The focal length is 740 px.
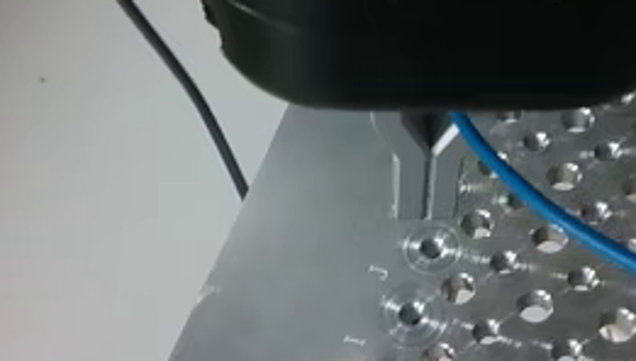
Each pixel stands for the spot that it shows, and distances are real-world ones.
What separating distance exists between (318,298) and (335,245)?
1.7 centimetres

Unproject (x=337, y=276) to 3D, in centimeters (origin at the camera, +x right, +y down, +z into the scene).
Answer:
(0.6, 2.7, 20.8)

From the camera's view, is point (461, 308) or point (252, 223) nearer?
point (461, 308)

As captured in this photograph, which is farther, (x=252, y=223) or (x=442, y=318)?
(x=252, y=223)

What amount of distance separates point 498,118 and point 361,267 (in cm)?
6.2

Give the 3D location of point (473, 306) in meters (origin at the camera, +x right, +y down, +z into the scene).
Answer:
(0.041, 0.033, 0.193)

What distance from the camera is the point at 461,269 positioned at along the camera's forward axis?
0.199m

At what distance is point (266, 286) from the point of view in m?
0.212

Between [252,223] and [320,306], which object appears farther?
[252,223]

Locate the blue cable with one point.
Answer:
(627,257)

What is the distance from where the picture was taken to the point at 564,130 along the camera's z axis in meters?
0.213

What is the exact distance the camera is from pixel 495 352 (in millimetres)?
185

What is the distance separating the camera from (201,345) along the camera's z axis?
0.209 metres

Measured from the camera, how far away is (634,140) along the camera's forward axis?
0.672 ft

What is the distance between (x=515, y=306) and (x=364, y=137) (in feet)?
0.236

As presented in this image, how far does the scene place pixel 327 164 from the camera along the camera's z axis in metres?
0.229

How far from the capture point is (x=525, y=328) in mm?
186
